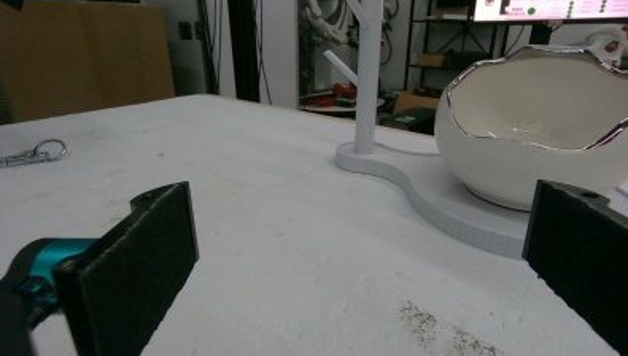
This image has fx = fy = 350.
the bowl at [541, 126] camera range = 27 cm
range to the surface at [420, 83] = 325 cm
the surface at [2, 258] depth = 22 cm
